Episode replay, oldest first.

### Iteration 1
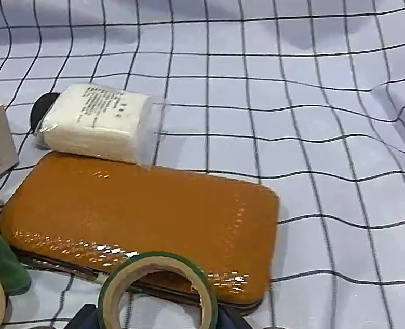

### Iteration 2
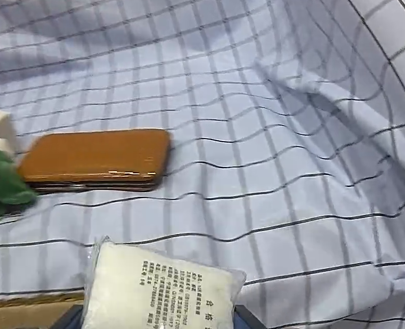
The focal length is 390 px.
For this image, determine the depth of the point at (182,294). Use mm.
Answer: Roughly 127 millimeters.
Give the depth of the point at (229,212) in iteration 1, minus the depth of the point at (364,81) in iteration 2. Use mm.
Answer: -100 millimeters.
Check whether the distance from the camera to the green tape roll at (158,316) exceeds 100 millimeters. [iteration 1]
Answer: Yes.
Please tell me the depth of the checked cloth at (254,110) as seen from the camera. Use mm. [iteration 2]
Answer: Roughly 406 millimeters.
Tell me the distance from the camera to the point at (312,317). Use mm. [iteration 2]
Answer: Roughly 268 millimeters.
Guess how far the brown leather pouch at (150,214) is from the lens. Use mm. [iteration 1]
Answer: Roughly 197 millimeters.
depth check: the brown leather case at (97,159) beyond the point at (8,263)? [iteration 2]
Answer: Yes.
